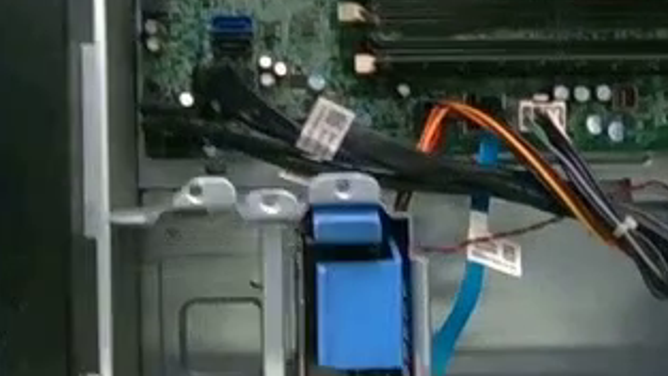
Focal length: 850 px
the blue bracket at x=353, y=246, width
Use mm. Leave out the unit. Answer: 23
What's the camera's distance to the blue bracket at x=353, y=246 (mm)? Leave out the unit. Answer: 211
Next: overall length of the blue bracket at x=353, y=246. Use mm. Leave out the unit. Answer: 40
